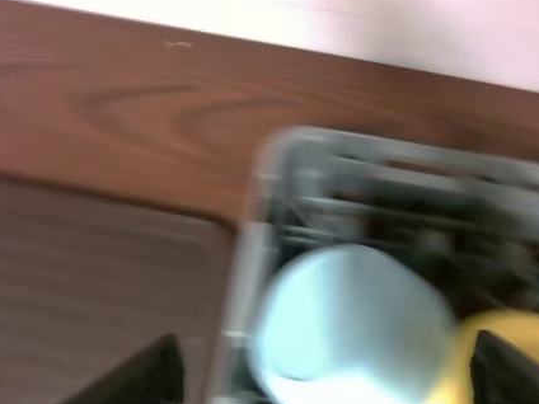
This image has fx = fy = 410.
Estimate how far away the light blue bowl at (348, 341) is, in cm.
22.9
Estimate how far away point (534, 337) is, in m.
0.203
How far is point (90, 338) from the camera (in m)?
0.305
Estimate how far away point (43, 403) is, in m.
0.289
